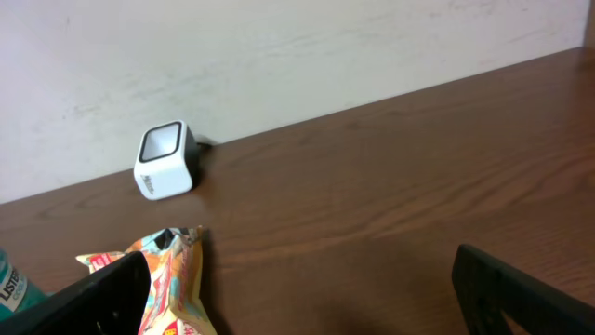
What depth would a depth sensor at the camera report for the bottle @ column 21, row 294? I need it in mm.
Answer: approx. 277 mm
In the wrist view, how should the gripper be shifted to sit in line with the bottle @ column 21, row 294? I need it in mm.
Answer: left: 253 mm, then down: 152 mm
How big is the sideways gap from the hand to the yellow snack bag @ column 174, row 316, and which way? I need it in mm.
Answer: left: 89 mm
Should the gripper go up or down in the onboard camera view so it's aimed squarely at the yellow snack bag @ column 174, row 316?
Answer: down
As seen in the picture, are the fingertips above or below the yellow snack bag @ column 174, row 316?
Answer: above
